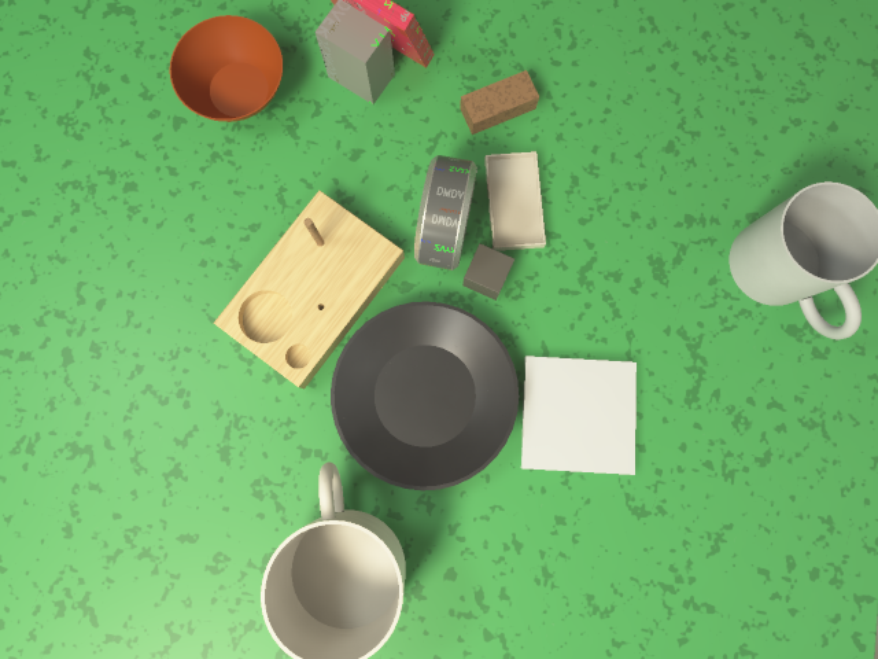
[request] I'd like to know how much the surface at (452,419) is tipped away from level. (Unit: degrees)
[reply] 0 degrees
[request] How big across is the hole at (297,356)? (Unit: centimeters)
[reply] 2.0 centimetres
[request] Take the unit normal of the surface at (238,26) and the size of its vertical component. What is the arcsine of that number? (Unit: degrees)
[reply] 23 degrees
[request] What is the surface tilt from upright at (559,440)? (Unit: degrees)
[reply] 90 degrees
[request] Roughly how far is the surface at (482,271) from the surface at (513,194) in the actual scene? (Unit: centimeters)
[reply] 8.4 centimetres
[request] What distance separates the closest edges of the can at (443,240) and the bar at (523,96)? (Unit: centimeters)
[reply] 4.7 centimetres
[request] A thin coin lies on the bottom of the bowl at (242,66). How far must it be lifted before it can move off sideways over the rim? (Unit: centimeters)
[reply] 3.6 centimetres
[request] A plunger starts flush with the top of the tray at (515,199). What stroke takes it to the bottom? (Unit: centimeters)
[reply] 0.8 centimetres
